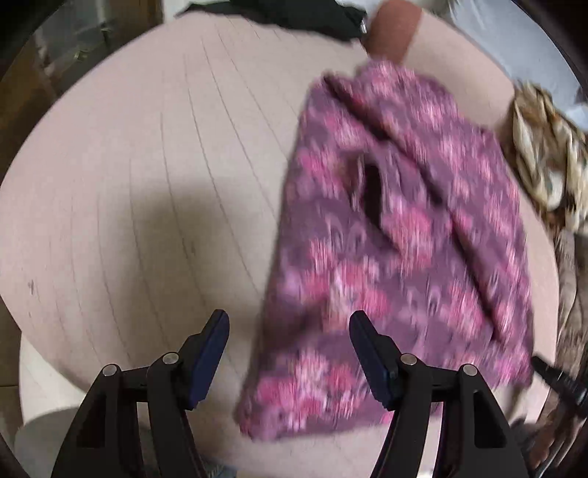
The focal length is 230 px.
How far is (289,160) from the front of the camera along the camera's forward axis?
0.215 m

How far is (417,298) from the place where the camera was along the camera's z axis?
0.194 meters

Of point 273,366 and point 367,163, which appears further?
point 367,163

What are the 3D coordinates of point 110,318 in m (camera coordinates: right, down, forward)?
(-0.161, 0.060, 0.148)

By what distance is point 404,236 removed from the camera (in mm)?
199

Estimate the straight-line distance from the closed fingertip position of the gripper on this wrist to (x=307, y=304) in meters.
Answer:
0.042

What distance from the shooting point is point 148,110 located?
211 millimetres

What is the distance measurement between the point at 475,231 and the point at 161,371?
30.9 centimetres

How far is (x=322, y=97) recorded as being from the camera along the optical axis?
0.779ft

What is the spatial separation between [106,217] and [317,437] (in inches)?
11.61

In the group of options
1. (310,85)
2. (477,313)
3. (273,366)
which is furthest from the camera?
(310,85)

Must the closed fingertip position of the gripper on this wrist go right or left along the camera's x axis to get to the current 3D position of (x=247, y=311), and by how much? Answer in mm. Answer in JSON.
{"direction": "left", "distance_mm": 34}

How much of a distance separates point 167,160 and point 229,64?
21.0 cm

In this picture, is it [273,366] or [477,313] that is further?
[477,313]

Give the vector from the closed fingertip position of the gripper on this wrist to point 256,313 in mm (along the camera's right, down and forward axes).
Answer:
(-27, 15, 41)

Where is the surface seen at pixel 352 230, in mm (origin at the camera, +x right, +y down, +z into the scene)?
(55, -18, 193)

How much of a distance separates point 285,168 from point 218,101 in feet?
0.447

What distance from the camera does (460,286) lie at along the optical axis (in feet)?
0.672

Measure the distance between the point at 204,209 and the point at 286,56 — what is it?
1.033 feet

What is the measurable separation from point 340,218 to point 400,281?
8.3cm

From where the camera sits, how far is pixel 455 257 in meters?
0.210

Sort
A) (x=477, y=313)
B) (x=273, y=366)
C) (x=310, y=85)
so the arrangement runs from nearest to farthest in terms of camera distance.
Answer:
(x=273, y=366), (x=477, y=313), (x=310, y=85)

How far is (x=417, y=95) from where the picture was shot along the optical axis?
0.271 metres

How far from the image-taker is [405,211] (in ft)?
0.656

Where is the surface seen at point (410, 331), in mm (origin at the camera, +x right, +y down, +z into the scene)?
(114, 77, 183)

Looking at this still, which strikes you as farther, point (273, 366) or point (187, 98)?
point (187, 98)

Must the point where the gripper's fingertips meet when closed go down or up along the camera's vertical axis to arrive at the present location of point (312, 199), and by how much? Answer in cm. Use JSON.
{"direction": "up", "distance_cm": 8.0}
